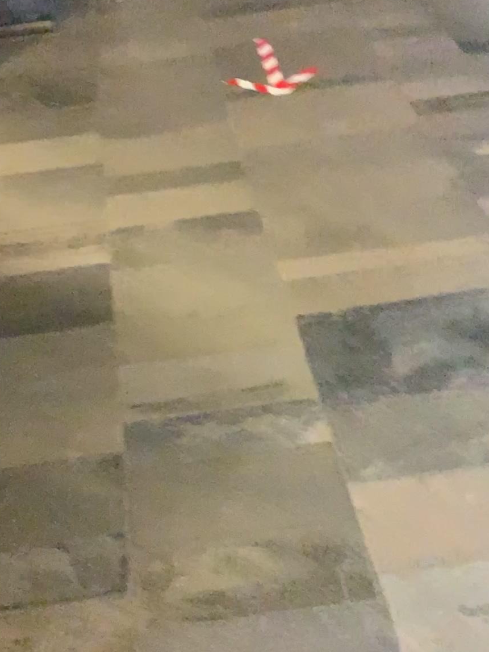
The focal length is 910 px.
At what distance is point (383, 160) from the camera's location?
2920 millimetres

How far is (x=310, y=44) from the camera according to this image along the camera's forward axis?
366 centimetres

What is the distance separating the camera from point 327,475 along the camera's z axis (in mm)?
1900

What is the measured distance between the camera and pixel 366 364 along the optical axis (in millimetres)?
2157

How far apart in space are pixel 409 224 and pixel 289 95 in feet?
3.03

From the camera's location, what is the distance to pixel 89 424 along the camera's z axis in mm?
2054

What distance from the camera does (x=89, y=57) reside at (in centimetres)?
373

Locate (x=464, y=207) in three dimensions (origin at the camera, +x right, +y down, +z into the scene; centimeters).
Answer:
(63, -34, 268)

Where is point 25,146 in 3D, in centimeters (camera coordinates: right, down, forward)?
(-77, -63, 314)

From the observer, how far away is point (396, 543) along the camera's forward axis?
69.0 inches

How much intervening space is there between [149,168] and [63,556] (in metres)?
1.53

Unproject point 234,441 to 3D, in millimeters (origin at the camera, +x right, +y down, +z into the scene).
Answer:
(-23, 254, 1990)

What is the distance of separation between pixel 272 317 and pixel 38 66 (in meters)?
1.95

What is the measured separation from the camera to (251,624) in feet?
5.35

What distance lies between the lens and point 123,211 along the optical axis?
2.76 m

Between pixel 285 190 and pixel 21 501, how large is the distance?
4.42ft

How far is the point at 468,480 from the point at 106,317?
101 cm
